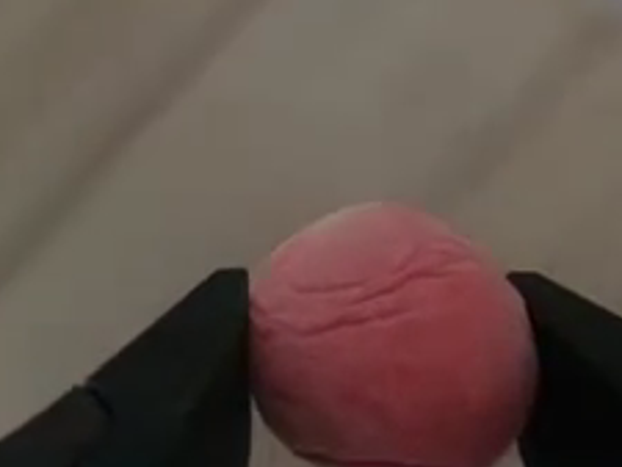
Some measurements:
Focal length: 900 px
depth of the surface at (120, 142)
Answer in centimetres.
11.9 cm
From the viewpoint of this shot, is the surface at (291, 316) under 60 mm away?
no
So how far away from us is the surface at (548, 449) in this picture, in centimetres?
9.3 cm
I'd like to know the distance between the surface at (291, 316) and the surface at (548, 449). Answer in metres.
0.030 m
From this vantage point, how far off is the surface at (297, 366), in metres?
0.088 m
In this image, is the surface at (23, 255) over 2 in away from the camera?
yes
